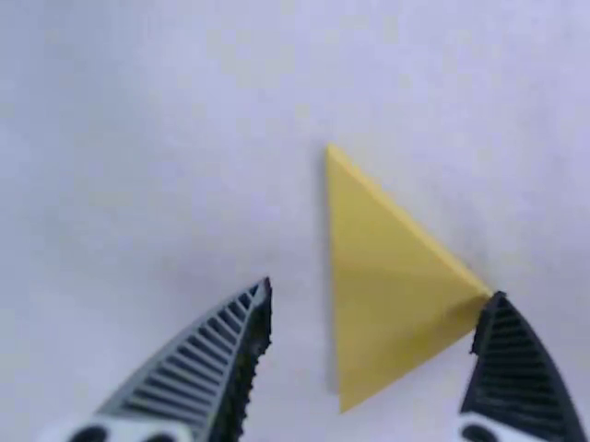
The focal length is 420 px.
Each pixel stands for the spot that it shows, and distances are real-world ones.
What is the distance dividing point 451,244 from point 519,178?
0.027m

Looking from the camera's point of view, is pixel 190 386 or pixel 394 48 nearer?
pixel 190 386

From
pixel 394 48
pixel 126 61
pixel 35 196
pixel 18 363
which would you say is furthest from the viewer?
pixel 18 363

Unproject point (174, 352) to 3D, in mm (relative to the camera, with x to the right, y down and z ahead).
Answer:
(-27, 29, 93)

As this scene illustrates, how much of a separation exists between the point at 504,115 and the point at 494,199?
2.4 cm

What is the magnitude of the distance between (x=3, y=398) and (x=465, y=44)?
292 mm

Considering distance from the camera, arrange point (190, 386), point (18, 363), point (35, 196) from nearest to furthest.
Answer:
point (190, 386) → point (35, 196) → point (18, 363)

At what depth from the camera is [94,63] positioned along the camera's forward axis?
0.143 m

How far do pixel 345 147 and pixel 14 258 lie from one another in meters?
0.161

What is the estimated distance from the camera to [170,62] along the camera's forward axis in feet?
0.443

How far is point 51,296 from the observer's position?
19.2 centimetres

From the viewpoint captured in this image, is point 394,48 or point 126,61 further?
point 126,61

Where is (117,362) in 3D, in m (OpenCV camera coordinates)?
(-0.083, 0.067, 0.196)

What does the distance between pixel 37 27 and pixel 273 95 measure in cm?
8.9

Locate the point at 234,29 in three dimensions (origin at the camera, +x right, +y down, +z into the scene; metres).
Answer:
(-0.018, -0.057, 0.125)

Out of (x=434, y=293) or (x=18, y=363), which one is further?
(x=18, y=363)

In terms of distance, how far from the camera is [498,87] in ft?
0.362

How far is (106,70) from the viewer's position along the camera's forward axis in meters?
0.142

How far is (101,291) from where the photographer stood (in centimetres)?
18.1

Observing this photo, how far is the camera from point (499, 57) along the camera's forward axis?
10.8cm

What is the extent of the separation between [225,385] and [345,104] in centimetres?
8.3

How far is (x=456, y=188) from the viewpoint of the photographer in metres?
0.123

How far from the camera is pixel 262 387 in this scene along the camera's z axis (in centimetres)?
17.5
